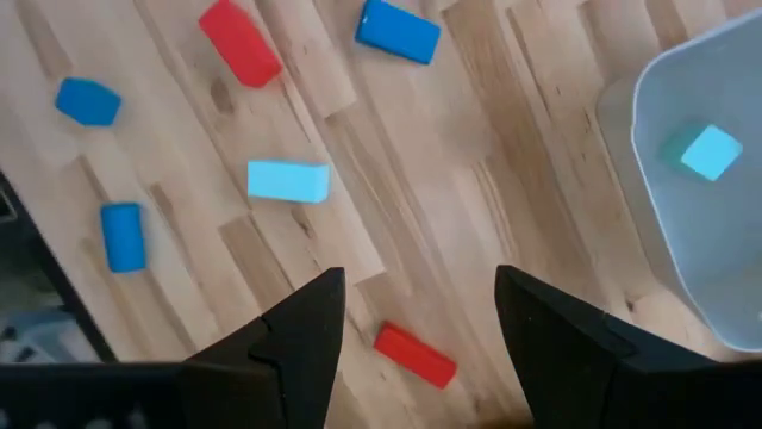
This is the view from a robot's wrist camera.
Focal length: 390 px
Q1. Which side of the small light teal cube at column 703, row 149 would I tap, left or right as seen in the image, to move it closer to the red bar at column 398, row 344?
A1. right

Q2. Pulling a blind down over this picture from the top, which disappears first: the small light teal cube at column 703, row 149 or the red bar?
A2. the small light teal cube

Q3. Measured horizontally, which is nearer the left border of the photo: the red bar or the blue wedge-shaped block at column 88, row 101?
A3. the blue wedge-shaped block

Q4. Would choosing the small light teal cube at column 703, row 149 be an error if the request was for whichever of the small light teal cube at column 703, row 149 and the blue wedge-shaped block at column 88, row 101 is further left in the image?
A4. yes

